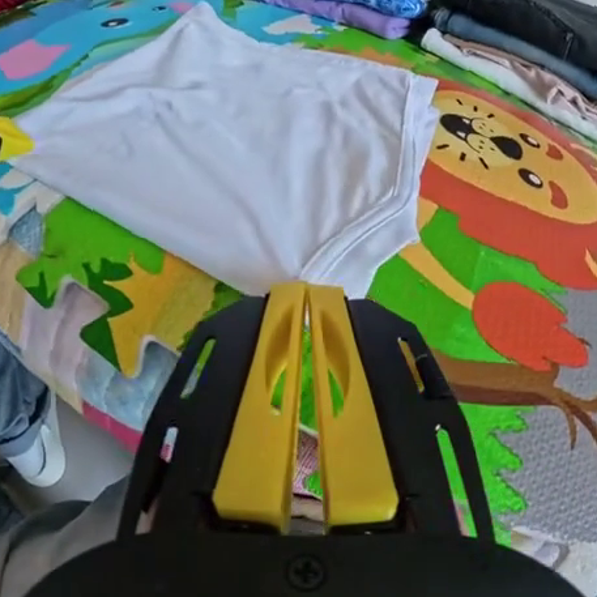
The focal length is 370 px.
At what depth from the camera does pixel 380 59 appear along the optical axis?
482 mm

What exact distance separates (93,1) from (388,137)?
0.750 metres

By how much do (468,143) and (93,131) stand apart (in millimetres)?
399

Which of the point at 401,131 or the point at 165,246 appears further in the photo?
the point at 401,131

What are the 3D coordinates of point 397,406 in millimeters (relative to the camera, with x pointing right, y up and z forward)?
(22, -24, 76)

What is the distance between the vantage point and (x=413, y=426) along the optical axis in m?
0.072

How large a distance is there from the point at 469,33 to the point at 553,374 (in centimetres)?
59.1

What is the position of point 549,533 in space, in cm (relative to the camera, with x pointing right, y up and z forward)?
(15.1, -14.4, 16.4)

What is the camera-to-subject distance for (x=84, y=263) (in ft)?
0.771

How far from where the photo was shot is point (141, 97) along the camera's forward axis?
0.329 metres

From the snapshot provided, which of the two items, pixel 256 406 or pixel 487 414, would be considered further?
pixel 487 414

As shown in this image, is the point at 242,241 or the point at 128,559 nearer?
the point at 128,559

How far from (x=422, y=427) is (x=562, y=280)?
0.287 m

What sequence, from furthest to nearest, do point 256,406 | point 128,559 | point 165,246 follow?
1. point 165,246
2. point 256,406
3. point 128,559

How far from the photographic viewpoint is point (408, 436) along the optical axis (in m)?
0.070

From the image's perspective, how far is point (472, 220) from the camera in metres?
0.293

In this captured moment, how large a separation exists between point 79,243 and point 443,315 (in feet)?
0.874

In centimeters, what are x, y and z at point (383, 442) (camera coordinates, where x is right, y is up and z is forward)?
(1.7, -2.9, 7.0)

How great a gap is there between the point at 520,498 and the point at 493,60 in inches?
25.78

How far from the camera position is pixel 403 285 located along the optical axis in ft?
0.807

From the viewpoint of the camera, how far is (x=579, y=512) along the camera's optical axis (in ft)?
0.554

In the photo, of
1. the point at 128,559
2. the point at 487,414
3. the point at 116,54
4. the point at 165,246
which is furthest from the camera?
the point at 116,54

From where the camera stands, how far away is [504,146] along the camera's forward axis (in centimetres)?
38.1
